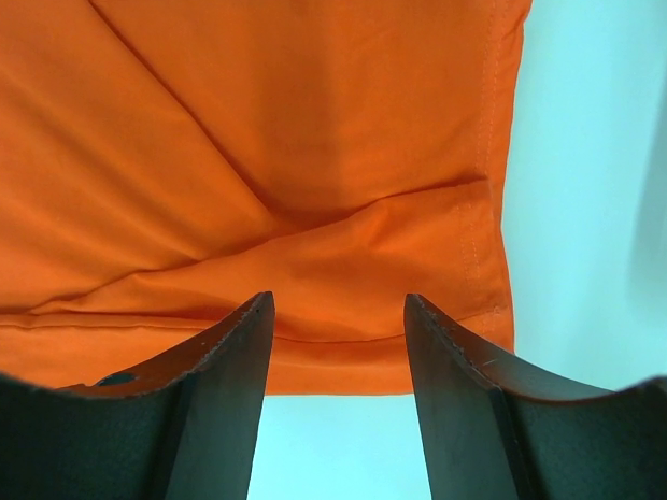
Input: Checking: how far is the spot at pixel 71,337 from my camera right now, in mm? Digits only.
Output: 246
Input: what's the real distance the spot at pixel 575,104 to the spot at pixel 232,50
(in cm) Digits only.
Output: 17.6
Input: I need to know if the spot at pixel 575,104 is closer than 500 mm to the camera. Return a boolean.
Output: True
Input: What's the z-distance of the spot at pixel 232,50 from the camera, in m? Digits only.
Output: 0.203
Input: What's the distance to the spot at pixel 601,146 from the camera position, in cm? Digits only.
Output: 22.2
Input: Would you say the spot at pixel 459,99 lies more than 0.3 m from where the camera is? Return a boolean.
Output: False
